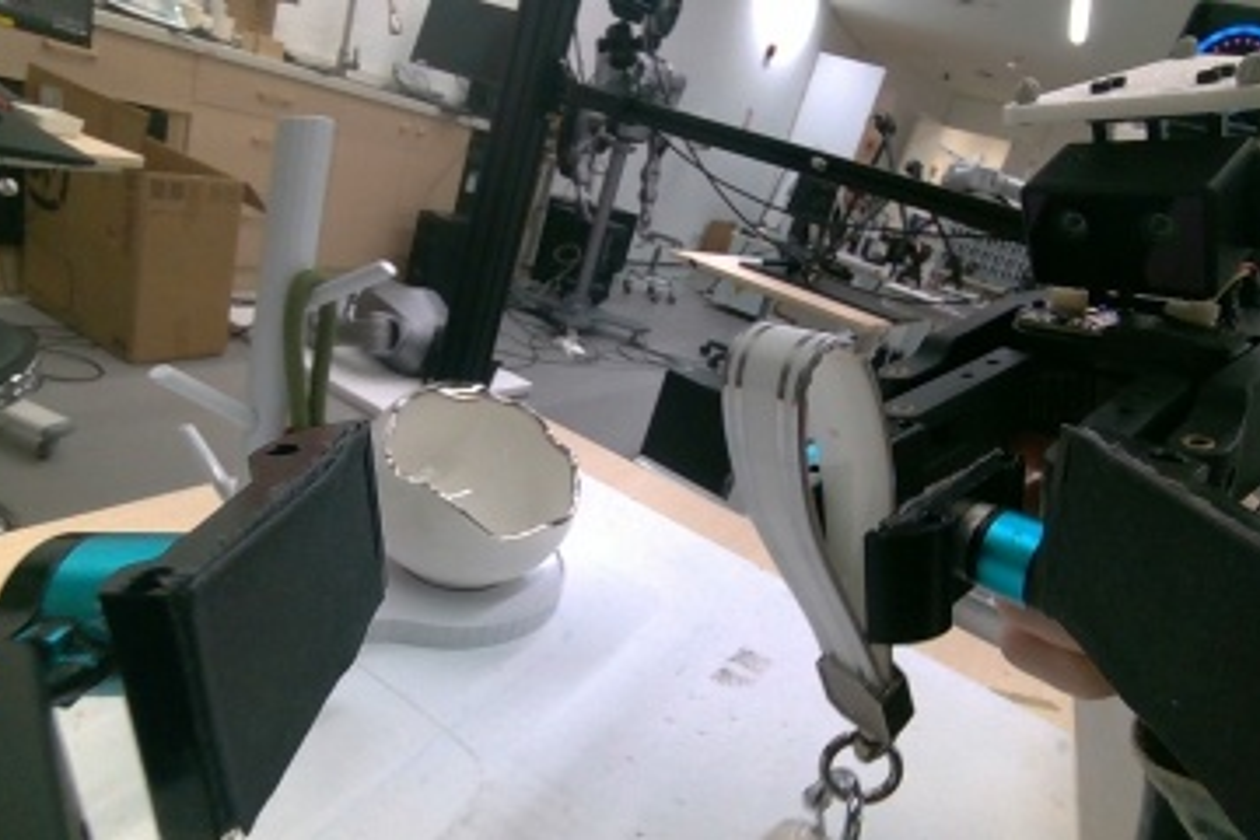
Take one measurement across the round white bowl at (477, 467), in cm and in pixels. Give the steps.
Real span ≈ 12.7 cm
Edge pixels: (473, 391), (484, 587)
Apparent span = √((484 − 473)² + (587 − 391)²) = 196 px
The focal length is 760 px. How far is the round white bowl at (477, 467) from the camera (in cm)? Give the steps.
Distance = focal length × real span ÷ apparent span = 760 × 12.7 ÷ 196 = 49.2 cm
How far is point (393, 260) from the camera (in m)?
3.37
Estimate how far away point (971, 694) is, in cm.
55.3
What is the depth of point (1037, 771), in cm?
48.7
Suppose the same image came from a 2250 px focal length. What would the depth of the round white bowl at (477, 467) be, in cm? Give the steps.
Distance = focal length × real span ÷ apparent span = 2250 × 12.7 ÷ 196 = 145.8 cm
